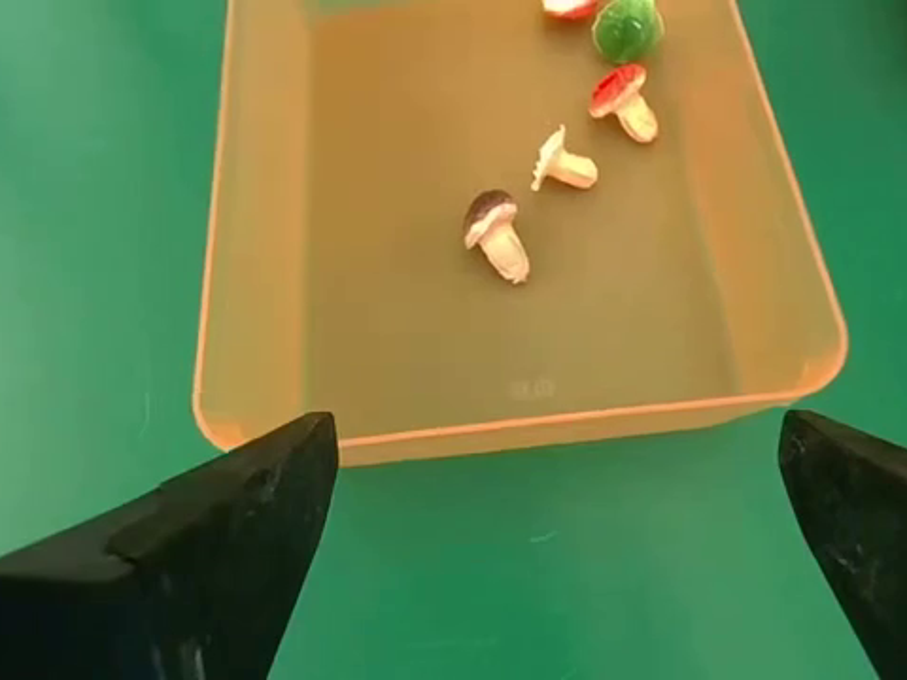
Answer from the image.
What is the current distance between the fingertips and the red-capped mushroom near 616,93?
(A) 688 mm (B) 204 mm (C) 375 mm (D) 111 mm
(B) 204 mm

